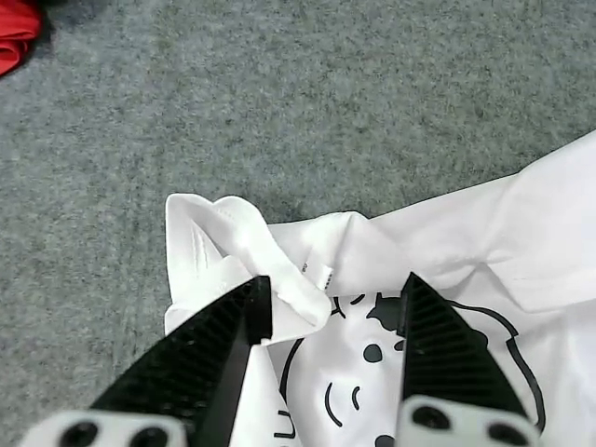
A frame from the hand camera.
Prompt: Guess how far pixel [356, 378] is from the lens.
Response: ~20.5 cm.

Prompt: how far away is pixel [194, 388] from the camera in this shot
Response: ~8.6 cm.

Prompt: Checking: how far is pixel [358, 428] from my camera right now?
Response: ~20.2 cm.

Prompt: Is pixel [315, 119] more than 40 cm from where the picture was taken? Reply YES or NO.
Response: NO.

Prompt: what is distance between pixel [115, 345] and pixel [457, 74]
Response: ~25.3 cm.

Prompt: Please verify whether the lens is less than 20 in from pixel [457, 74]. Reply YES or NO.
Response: YES.

